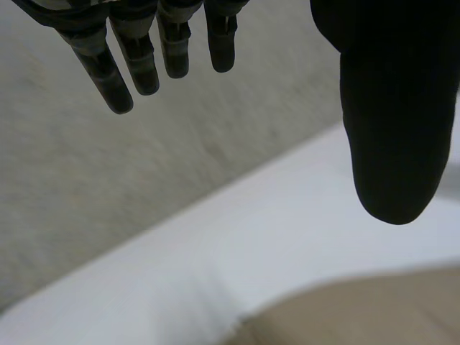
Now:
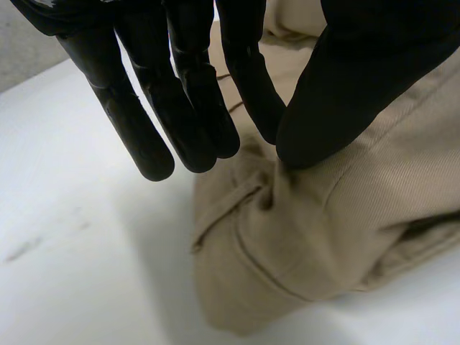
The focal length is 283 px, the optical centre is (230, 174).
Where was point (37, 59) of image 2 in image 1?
[142, 221]
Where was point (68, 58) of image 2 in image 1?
[168, 218]
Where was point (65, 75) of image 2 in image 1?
[167, 246]
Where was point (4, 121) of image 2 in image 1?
[111, 300]
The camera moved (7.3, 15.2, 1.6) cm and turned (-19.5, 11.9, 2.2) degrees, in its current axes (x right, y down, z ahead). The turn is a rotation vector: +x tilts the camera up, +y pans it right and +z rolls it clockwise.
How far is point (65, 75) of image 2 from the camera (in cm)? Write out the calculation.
Match in image 1: (167, 246)
Lens distortion: small
With the camera's turn undone = (167, 246) rotated by (19.5, -11.9, -2.2) degrees = (105, 153)
Parallax in y = 153 - 75 = 78 px
Pixels from centre = 153 - 174 = -21 px
Depth = (focal length * move down - pixels from centre * move ahead) / parallax = (283 * 15.2 - (-21) * 1.6) / 78 = (4301.6 - (-33.6)) / 78 = 4335.2 / 78 = 55.6 cm
